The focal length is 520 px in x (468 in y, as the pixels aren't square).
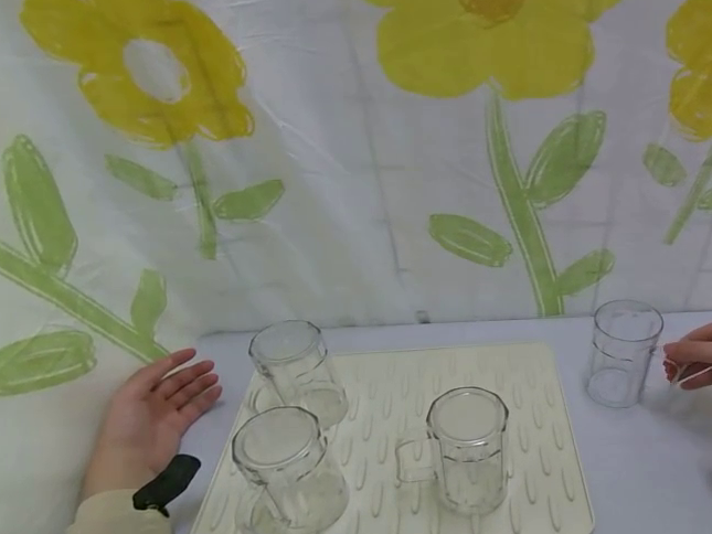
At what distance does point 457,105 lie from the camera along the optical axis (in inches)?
22.17

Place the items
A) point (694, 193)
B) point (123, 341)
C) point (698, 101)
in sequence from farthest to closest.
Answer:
point (123, 341)
point (694, 193)
point (698, 101)

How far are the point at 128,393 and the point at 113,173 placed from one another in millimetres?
255

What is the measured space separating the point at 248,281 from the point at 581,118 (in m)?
0.476

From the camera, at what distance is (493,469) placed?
1.603ft

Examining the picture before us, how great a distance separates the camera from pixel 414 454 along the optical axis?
1.878 feet

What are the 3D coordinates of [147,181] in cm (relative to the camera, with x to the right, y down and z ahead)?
(-21.2, -9.9, 65.2)

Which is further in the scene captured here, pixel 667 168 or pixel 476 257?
pixel 476 257

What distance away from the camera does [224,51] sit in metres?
0.559

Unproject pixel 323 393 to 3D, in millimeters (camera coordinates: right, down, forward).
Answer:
(-39, 172, 665)

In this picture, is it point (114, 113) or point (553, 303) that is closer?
point (114, 113)

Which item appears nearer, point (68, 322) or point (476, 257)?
point (68, 322)

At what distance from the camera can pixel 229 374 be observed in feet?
2.699

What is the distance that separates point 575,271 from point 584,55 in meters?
0.297

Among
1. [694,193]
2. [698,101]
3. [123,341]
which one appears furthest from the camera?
[123,341]

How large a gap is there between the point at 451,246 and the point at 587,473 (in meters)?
0.343

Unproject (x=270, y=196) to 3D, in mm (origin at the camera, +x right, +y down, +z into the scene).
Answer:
(-94, -89, 671)

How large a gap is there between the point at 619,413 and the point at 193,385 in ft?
1.707

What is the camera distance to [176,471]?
549 millimetres

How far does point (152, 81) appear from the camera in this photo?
58.9 cm

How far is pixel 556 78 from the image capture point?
0.528m

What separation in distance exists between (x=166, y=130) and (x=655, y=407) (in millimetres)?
633

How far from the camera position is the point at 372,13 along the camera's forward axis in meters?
0.532
